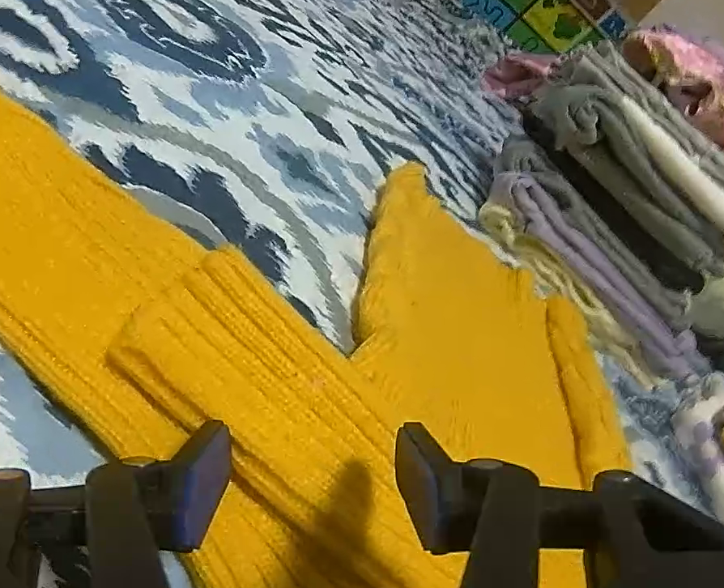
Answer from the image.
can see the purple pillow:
no
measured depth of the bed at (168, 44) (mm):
329
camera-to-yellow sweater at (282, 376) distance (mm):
182
